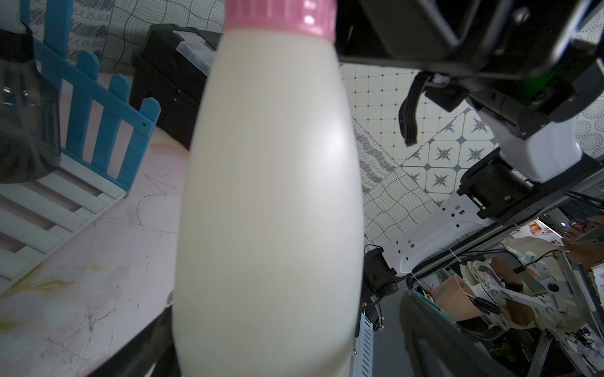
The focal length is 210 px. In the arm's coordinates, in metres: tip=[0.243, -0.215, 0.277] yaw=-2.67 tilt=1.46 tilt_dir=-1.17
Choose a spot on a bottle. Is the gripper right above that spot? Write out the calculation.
Bottle: at (290, 115)
Going straight down, the gripper lands: below the image
Gap right in the image ≈ -0.046 m
Gap up in the image ≈ 0.002 m
Image right, in the arm's axes = (cos(yaw), sin(yaw)) = (cos(-2.67), sin(-2.67)) = (-0.891, -0.454)
Image up, in the arm's axes = (-sin(yaw), cos(yaw)) = (0.454, -0.891)
Move = gap right × image right + gap up × image up = -0.046 × (-0.891, -0.454) + 0.002 × (0.454, -0.891) = (0.042, 0.019) m
Target = tip + move = (0.243, -0.215) + (0.042, 0.019) = (0.285, -0.196) m
Length of the move = √(0.042² + 0.019²) = 0.046 m
Lined up (within 0.02 m)? 0.046 ≥ 0.02, so no
